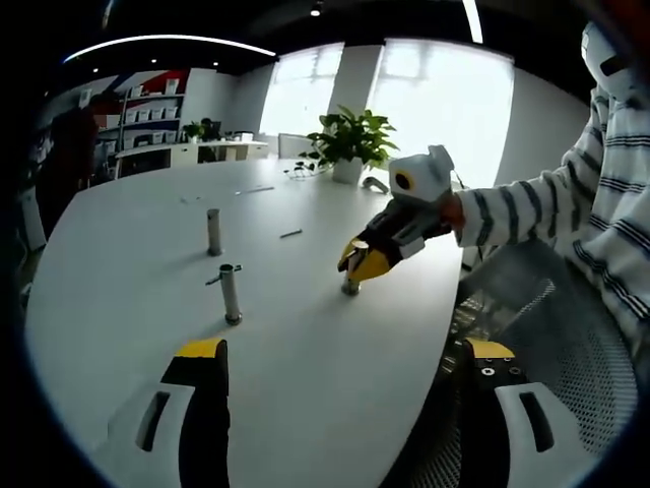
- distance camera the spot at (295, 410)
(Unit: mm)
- 131 mm
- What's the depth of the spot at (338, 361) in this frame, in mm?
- 183 mm
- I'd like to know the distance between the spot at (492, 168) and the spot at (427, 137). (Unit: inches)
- 32.9 in
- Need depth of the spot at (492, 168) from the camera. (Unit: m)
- 1.823 m
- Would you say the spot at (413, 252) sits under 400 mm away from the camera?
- yes
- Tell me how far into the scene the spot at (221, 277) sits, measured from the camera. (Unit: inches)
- 6.4 in
